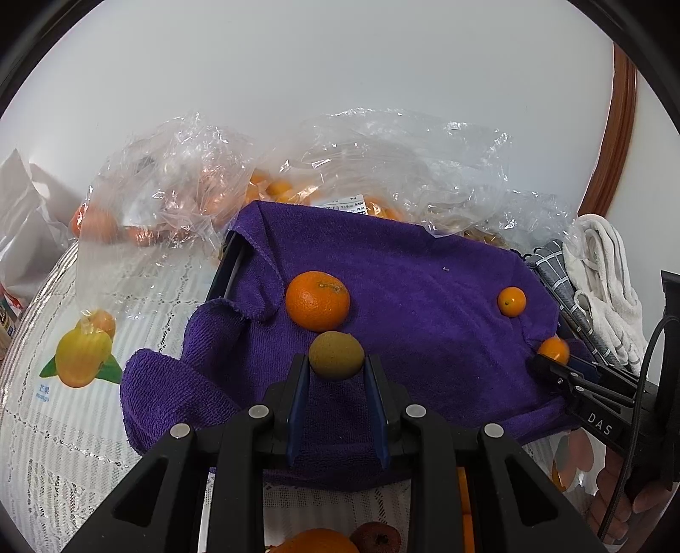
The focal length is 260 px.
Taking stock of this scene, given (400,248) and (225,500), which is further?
(400,248)

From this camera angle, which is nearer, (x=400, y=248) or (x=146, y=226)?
(x=146, y=226)

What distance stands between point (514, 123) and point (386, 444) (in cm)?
47.6

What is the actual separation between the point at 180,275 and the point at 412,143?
293mm

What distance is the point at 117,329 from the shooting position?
0.134 m

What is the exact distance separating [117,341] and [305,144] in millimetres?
261

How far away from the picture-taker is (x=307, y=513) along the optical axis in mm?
92

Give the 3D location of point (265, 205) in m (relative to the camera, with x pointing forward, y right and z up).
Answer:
(0.220, -0.063, 0.081)

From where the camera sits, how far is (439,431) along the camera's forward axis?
0.216ft

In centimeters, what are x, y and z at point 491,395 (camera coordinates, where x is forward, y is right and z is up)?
(15.6, 11.4, -7.3)

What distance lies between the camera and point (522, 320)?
0.223 m

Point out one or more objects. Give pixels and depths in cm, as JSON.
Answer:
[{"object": "greenish-brown fruit", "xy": [336, 355], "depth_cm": 11.3}, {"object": "purple towel", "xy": [425, 298], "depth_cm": 22.1}, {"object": "plastic bag", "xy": [404, 170], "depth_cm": 27.6}]

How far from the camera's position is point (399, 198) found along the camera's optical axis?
26.8cm

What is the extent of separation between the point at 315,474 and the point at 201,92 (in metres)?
0.377

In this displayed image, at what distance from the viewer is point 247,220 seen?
19.4cm

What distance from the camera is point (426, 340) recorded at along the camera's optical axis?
0.606ft

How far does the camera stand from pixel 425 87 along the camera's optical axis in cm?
24.8

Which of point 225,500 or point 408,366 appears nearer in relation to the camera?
point 225,500
